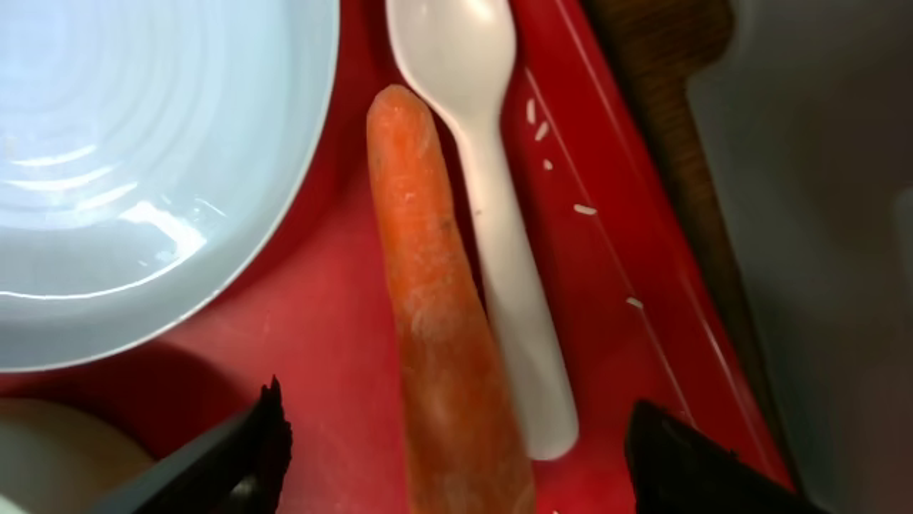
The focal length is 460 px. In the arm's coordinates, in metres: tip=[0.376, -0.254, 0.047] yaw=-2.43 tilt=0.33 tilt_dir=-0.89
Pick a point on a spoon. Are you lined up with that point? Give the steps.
Spoon: at (451, 34)
Where the gripper would land: (452, 384)
Gap right in the picture ~ -0.001 m
Gap up in the picture ~ 0.088 m
Picture right, in the arm's axes = (cos(yaw), sin(yaw)) = (cos(-2.43), sin(-2.43)) = (-0.757, -0.653)
Picture up, in the arm's axes = (-sin(yaw), cos(yaw)) = (0.653, -0.757)
Move = gap right * picture right + gap up * picture up = -0.001 * (-0.757, -0.653) + 0.088 * (0.653, -0.757) = (0.058, -0.066) m
Goal = tip + move = (0.376, -0.254) + (0.058, -0.066) = (0.434, -0.320) m
Length of the move = sqrt(0.058**2 + (-0.066)**2) = 0.088 m
Lined up (within 0.02 m)? 0.088 >= 0.02, so no
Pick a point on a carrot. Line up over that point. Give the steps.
Carrot: at (467, 463)
Where the gripper would land: (452, 384)
Gap right in the picture ~ 0.004 m
Gap up in the picture ~ -0.020 m
Picture right, in the arm's axes = (cos(yaw), sin(yaw)) = (cos(-2.43), sin(-2.43)) = (-0.757, -0.653)
Picture up, in the arm's axes = (-sin(yaw), cos(yaw)) = (0.653, -0.757)
Move = gap right * picture right + gap up * picture up = 0.004 * (-0.757, -0.653) + (-0.020) * (0.653, -0.757) = (-0.016, 0.013) m
Goal = tip + move = (0.376, -0.254) + (-0.016, 0.013) = (0.360, -0.241) m
Length of the move = sqrt((-0.016)**2 + 0.013**2) = 0.021 m
Lined up before moving (within 0.02 m)? 0.021 >= 0.02, so no
